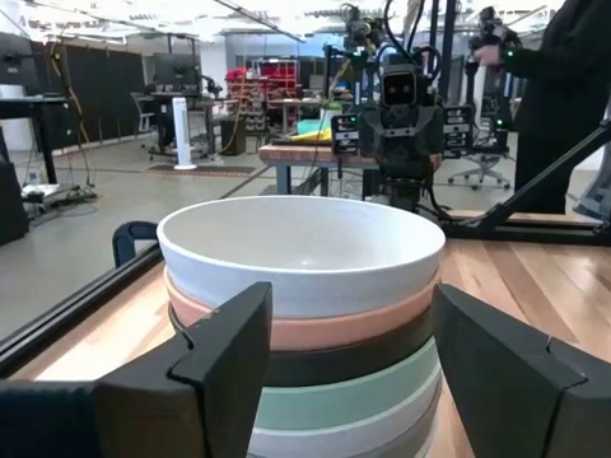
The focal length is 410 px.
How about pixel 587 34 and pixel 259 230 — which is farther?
pixel 587 34

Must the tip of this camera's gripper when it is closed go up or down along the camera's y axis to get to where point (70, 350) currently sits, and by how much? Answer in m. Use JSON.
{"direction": "down", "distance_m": 0.100}

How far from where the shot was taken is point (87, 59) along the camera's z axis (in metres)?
5.14

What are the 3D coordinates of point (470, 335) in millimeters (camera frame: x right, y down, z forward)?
(33, 21, 81)

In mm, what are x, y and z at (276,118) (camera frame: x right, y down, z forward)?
(-412, -1619, 6106)

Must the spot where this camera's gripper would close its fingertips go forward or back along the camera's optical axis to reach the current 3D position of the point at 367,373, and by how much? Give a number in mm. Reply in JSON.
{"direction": "forward", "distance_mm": 73}

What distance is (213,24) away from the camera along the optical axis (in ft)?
17.56

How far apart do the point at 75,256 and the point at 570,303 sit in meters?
3.05

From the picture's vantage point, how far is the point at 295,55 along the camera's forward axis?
5.39 metres

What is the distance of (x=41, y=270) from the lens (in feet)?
8.78

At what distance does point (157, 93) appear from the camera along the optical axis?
18.228 feet

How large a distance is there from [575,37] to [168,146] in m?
5.55

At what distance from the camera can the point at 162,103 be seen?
5.77m

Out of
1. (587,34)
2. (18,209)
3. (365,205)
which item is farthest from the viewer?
(18,209)

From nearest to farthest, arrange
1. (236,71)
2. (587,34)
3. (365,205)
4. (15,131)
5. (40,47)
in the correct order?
(365,205), (587,34), (40,47), (15,131), (236,71)

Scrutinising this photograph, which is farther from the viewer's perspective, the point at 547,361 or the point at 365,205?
the point at 365,205

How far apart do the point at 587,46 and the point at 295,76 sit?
4307 mm

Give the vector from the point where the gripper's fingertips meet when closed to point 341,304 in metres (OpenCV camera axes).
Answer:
(0.000, 0.010, 0.055)

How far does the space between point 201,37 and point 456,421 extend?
19.525 feet

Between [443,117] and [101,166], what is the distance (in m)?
5.62

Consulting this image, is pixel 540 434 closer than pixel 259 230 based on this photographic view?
Yes

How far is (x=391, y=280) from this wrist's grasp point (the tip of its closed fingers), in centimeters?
6.1

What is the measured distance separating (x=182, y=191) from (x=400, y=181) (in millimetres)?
4008

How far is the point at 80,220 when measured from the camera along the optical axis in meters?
3.62

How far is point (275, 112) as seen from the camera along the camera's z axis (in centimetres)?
607.4

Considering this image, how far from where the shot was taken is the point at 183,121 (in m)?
5.40

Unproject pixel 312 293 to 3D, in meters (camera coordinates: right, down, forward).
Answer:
(0.003, 0.025, 0.159)
